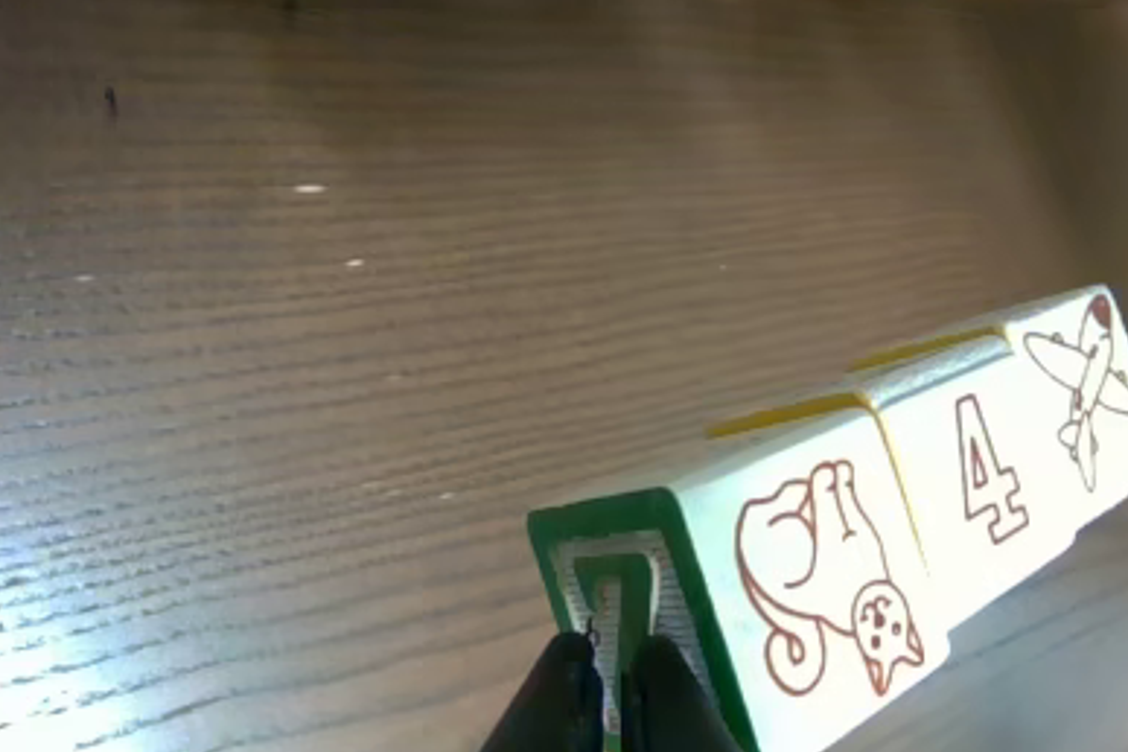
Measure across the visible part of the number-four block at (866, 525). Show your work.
Physical span ~ 3.2 cm
Edges: (805, 395), (934, 670)
Span in the image = sqrt((934 - 805)**2 + (670 - 395)**2) = 304 px
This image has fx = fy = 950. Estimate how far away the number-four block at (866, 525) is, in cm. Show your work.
Depth = focal length * physical span / span in the image = 950 * 3.2 / 304 = 10.0 cm
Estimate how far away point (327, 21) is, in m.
0.186
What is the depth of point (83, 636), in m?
0.175
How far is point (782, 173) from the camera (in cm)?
27.2
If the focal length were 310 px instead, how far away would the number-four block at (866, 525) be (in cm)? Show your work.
Depth = focal length * physical span / span in the image = 310 * 3.2 / 304 = 3.3 cm
